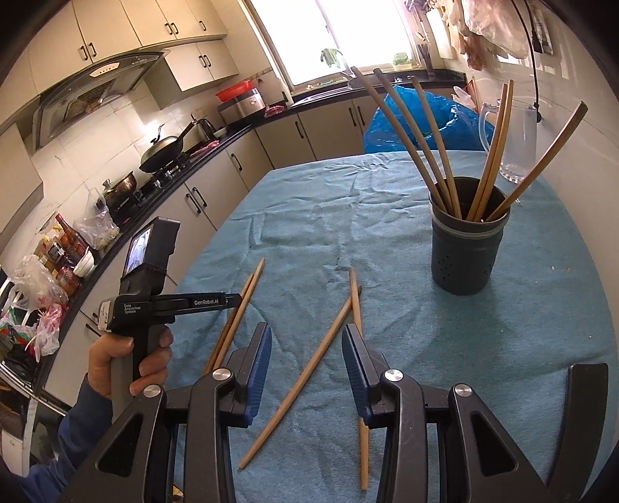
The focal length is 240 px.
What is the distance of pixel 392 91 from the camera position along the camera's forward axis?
15.0 cm

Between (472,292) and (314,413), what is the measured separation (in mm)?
202

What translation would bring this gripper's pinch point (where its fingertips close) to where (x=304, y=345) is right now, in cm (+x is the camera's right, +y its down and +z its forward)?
(-0.1, 4.7, 11.8)

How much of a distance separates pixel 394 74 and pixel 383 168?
152.8cm

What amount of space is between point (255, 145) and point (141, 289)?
63.13 inches

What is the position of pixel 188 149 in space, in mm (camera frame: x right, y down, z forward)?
(-926, -944, 1557)

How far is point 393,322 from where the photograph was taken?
22.8 centimetres

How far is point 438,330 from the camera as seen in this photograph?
0.202 m

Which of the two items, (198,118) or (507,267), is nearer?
(507,267)

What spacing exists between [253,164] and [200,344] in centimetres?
147.9

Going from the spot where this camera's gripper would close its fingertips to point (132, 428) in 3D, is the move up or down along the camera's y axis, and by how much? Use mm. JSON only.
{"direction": "down", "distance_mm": 17}

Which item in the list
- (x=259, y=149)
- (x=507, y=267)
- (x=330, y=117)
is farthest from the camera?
(x=259, y=149)

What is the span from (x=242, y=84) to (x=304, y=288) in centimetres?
201.8

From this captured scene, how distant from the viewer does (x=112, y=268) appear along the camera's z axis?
72.2 cm

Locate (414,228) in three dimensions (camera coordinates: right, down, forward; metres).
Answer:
(0.154, -0.056, 0.306)

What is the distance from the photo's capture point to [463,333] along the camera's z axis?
188mm

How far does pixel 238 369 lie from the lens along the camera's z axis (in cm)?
8.6

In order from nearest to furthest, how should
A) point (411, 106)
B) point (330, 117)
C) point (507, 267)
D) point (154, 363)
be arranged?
point (154, 363) → point (507, 267) → point (411, 106) → point (330, 117)

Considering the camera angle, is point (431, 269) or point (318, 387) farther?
point (431, 269)

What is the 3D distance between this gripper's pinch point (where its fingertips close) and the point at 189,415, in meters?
0.081

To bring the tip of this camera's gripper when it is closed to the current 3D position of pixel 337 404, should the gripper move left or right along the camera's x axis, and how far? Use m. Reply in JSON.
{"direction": "right", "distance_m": 0.029}

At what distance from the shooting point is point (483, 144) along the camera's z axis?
31.4 cm

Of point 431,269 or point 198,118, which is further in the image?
point 198,118

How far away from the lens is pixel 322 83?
5.152ft

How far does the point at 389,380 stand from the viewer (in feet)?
0.244

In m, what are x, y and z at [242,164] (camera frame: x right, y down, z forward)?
(-0.405, -0.672, 1.397)

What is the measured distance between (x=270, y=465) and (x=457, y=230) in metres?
0.266
